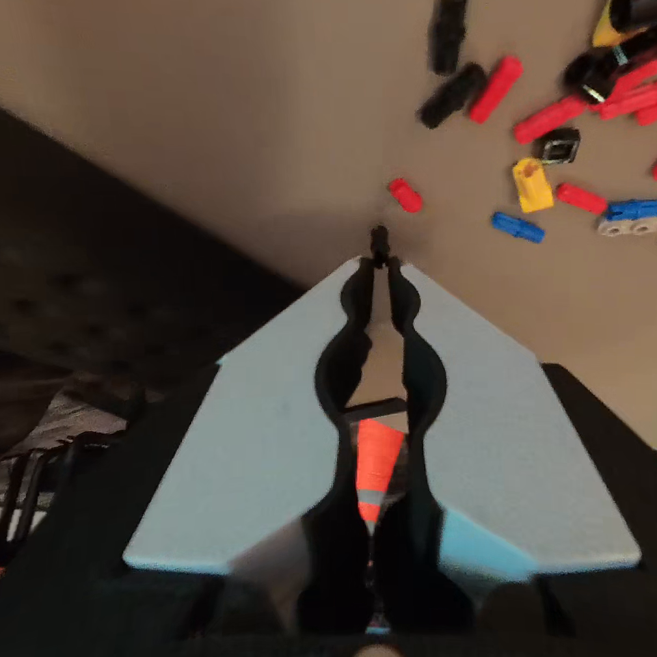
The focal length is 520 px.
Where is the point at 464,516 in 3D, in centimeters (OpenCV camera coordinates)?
(1.8, 2.4, 6.7)

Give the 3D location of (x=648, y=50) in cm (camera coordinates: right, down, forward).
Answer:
(6.1, -5.3, 9.2)

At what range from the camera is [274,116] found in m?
0.122

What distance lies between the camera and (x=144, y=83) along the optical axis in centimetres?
11.7

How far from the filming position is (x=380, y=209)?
0.491ft

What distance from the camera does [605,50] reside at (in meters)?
0.097

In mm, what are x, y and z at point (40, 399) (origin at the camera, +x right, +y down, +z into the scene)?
(-144, 36, 290)

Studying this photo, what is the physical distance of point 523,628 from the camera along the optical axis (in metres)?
0.055

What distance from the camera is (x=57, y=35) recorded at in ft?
0.357

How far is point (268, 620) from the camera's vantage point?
0.059m

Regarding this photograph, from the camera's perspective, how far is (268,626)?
0.059 metres

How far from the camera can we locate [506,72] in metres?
0.102
